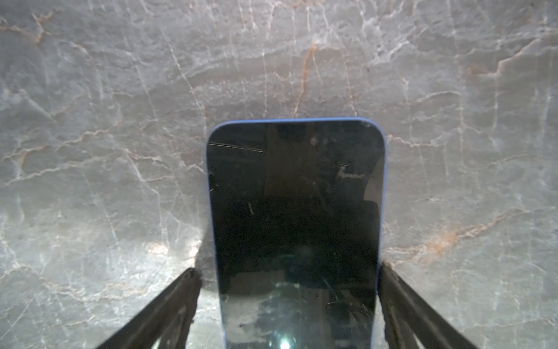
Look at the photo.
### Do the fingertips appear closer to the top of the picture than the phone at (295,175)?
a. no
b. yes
a.

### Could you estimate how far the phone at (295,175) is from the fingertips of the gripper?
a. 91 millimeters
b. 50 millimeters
b.

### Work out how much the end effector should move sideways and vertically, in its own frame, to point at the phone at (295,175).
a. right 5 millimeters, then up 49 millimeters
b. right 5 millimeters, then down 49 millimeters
a.

